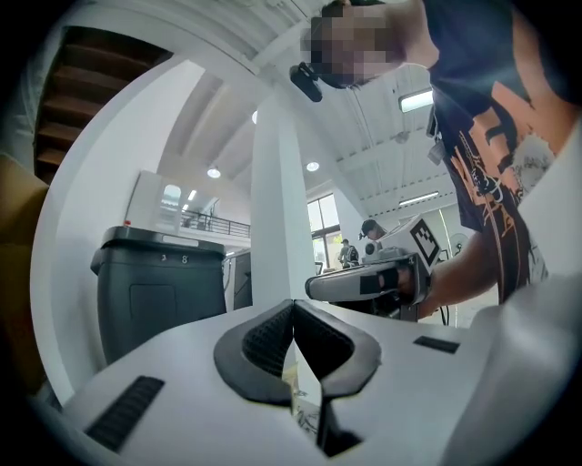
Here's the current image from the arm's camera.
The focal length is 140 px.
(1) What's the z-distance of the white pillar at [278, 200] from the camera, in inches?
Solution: Roughly 24.5 inches from the viewpoint.
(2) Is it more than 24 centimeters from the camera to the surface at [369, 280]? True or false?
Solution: false
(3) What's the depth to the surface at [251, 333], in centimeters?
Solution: It's about 6.1 centimeters away.
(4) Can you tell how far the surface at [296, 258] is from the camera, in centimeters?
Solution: It's about 54.1 centimeters away.
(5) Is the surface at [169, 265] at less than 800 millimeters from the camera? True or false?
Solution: true
